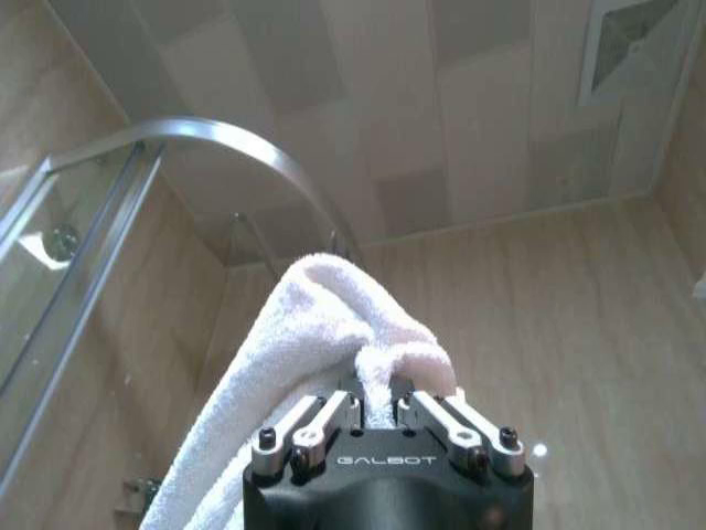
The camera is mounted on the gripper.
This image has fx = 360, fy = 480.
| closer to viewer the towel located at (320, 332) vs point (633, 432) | the towel located at (320, 332) |
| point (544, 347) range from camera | 1145 mm |
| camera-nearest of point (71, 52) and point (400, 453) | point (400, 453) |
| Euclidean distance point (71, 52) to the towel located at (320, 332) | 1615 mm |
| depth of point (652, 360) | 1030 mm |
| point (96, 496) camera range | 1146 mm |
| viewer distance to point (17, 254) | 1043 mm |
